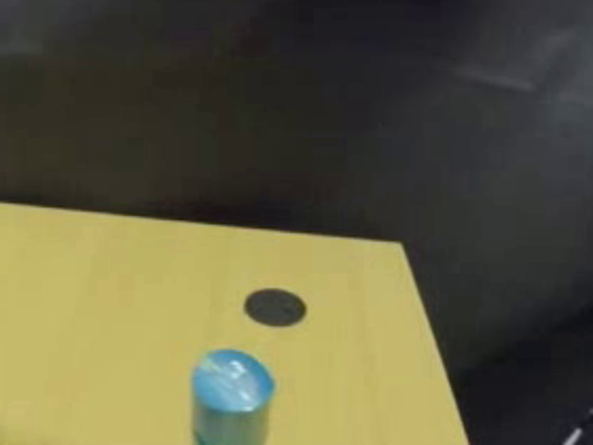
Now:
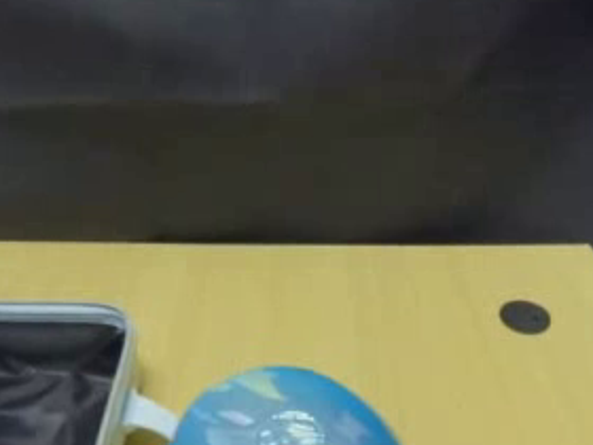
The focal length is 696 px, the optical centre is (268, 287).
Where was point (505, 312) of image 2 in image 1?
[253, 300]
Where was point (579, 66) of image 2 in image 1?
[388, 37]
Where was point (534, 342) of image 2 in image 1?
[279, 335]
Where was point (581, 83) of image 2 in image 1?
[390, 56]
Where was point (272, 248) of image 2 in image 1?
[47, 214]
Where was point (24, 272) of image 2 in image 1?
out of view
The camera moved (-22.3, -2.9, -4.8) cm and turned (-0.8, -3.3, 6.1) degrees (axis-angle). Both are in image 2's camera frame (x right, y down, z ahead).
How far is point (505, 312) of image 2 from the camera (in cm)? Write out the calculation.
Same point in image 1: (253, 300)
Lens distortion: too large to triangulate
Depth ~ 70.6 cm
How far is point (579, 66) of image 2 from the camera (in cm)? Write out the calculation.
Same point in image 1: (388, 37)
Lens distortion: too large to triangulate
Depth ~ 69.2 cm
